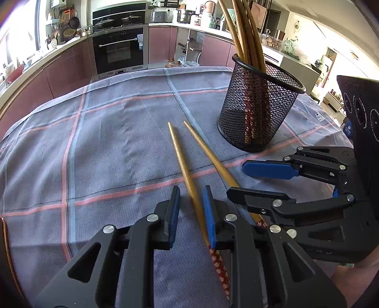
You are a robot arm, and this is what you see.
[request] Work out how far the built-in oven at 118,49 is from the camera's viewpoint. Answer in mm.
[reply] Maybe 1549 mm.
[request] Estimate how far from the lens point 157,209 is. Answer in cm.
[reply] It's 9.0 cm away.
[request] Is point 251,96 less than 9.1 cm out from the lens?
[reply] No.
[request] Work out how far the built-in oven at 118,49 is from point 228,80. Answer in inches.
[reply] That's roughly 86.0 in.
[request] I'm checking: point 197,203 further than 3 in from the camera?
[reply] Yes.
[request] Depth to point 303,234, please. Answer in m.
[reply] Depth: 0.053 m.
